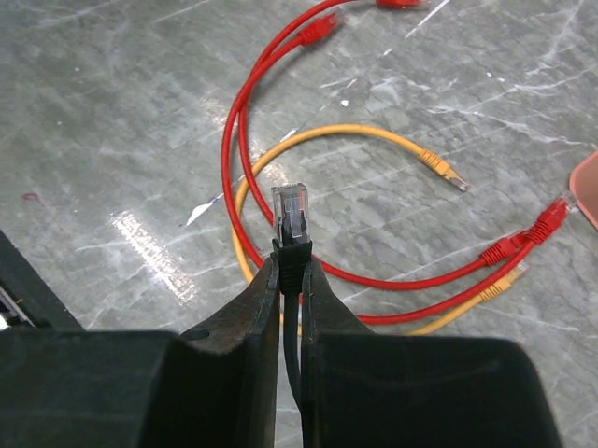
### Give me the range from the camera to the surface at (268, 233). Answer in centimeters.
Roughly 27.2 centimeters from the viewpoint.

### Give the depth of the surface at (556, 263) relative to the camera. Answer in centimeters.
It's about 27.8 centimeters away.

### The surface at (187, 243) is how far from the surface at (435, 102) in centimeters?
Straight line: 22.1 centimeters.

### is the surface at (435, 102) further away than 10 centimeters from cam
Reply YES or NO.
YES

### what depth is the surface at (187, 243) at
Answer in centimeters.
Roughly 26.9 centimeters.

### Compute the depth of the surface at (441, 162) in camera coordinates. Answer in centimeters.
Roughly 26.8 centimeters from the viewpoint.

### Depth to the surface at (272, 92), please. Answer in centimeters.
Depth: 28.6 centimeters.

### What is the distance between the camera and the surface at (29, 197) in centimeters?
26.8 centimeters or so.

